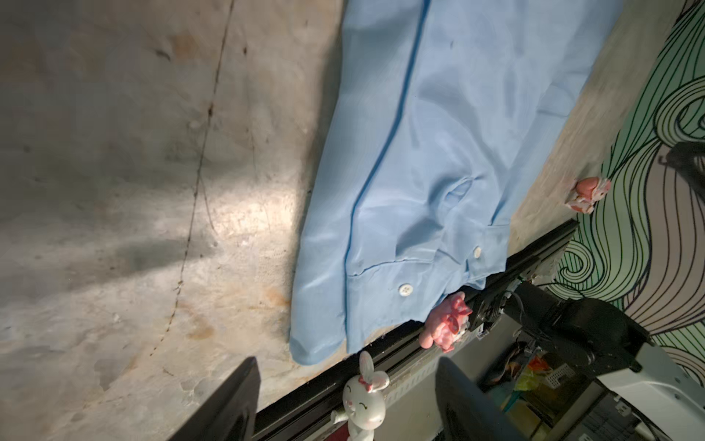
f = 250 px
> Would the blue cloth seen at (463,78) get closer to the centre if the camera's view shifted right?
yes
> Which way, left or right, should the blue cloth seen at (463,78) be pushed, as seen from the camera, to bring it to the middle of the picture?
left
